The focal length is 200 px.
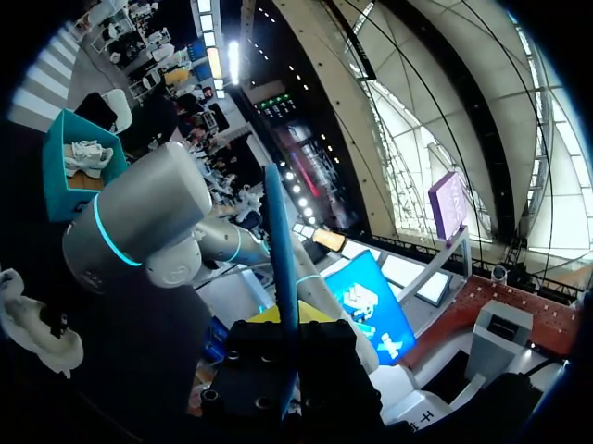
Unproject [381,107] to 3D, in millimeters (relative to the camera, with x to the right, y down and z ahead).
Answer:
(2559, -3510, 4581)

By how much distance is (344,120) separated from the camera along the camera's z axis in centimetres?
501.0

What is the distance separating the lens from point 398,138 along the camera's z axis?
4.588 meters

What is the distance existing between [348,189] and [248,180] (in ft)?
10.621

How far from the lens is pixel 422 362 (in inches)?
54.76

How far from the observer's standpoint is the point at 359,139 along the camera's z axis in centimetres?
521.0

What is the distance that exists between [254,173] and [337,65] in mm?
4296

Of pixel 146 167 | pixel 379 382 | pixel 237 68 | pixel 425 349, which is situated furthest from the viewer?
pixel 237 68

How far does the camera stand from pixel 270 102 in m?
5.500

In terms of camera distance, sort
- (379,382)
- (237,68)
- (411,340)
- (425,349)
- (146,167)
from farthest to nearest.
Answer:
1. (237,68)
2. (425,349)
3. (411,340)
4. (379,382)
5. (146,167)

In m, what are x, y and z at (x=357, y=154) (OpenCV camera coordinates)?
(1.868, -2.167, 5.339)

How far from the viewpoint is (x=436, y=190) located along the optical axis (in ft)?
5.195

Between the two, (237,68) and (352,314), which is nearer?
(352,314)

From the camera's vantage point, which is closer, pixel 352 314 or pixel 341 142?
pixel 352 314

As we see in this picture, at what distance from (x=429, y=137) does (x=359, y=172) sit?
2423 millimetres

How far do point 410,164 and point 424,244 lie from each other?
2.255m

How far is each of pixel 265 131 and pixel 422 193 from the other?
511.2 cm

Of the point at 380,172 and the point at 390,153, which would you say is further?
the point at 380,172

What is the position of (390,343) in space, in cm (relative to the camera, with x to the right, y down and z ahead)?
(79.0, 96.2, 125.9)

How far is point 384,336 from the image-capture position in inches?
50.19

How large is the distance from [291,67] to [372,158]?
4100 mm

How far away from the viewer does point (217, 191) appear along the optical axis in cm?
391.8

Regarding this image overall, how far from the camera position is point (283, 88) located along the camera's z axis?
545.6 centimetres
